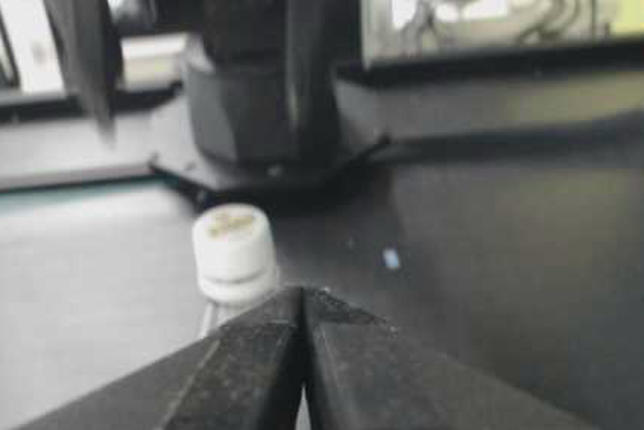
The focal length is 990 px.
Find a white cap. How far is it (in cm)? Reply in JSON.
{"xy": [231, 234], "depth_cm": 38.0}
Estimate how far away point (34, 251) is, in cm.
77.1
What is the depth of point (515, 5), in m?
1.149
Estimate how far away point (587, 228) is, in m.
0.720
